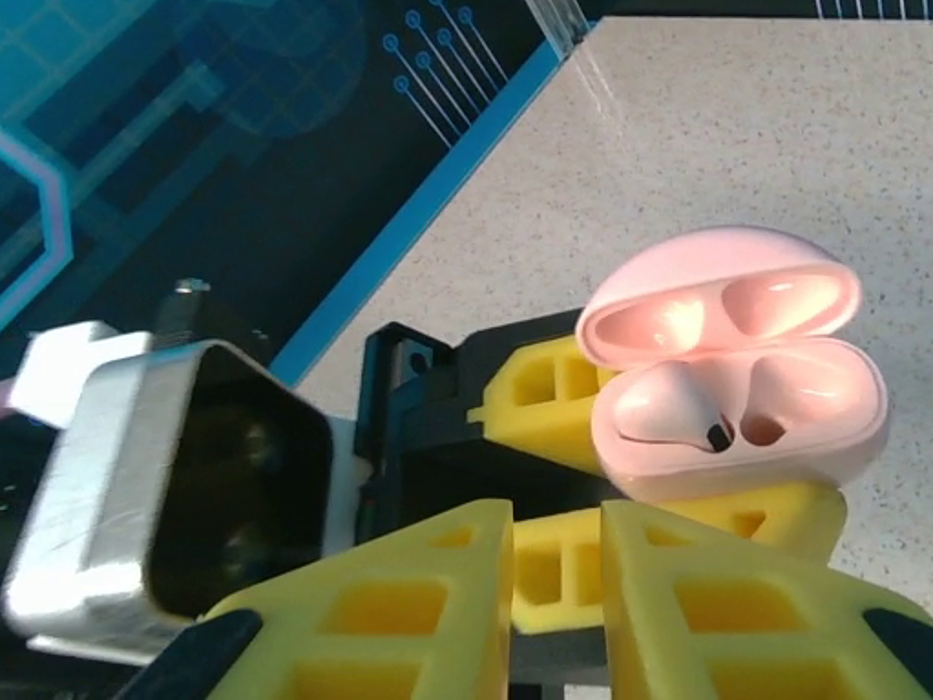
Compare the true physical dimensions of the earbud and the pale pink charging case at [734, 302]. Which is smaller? the earbud
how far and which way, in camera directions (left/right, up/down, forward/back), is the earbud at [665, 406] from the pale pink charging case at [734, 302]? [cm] 1.2 centimetres left; 1.7 centimetres down; 0.4 centimetres back
